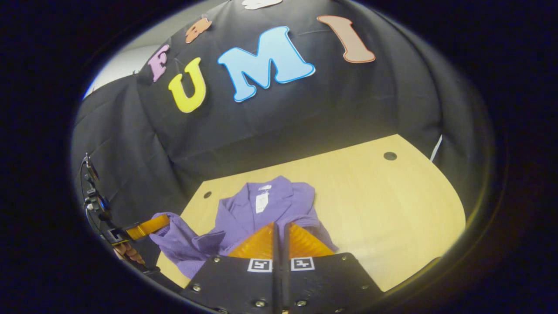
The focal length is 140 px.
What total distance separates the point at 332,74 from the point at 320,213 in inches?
20.50

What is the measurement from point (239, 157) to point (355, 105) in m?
0.58

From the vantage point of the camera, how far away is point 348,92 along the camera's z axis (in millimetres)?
420

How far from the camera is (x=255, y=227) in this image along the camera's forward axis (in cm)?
35.9

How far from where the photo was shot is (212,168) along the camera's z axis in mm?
763

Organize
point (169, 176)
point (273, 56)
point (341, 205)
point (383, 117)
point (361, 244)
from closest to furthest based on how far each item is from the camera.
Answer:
point (361, 244)
point (341, 205)
point (273, 56)
point (383, 117)
point (169, 176)

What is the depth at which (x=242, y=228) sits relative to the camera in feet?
1.22

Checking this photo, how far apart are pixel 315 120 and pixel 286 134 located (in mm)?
134

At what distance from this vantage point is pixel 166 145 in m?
0.74

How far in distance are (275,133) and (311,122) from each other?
0.518 ft

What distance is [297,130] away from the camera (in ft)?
1.79

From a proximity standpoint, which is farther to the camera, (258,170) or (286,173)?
(258,170)

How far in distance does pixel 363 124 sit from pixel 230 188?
0.66 m

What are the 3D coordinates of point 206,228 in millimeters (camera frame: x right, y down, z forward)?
(-275, 287, 414)

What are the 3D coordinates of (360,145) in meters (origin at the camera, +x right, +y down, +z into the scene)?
(0.342, -0.076, 0.523)

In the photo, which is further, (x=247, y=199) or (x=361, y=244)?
(x=247, y=199)

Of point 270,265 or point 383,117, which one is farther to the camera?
point 383,117

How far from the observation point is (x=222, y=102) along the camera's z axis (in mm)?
531

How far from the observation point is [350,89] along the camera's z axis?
0.41 m

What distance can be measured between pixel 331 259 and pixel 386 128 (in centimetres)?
64.4

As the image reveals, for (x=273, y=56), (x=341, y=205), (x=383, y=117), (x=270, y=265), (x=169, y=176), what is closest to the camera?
(x=270, y=265)

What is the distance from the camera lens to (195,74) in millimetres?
467

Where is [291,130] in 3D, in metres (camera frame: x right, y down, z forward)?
(0.048, -0.137, 0.550)
